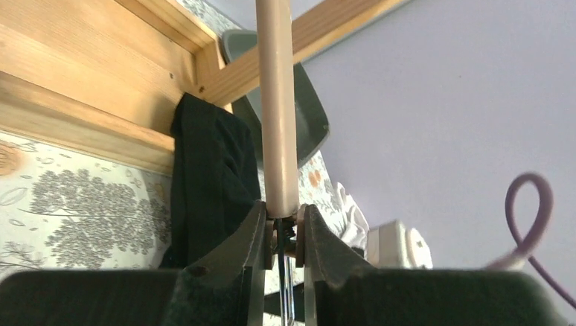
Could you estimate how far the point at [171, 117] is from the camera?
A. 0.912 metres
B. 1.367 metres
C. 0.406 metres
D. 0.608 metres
C.
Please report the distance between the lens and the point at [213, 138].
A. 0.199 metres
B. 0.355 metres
B.
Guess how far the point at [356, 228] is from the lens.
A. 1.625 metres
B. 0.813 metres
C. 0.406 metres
B.
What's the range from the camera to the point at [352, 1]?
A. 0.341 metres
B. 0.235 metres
A.
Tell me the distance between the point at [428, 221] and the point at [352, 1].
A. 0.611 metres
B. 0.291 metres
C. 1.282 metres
A.
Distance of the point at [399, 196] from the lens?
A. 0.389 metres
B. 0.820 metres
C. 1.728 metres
B.
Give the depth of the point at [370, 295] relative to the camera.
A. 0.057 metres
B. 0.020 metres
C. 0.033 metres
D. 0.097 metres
C.
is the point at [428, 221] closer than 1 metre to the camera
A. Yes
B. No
A.
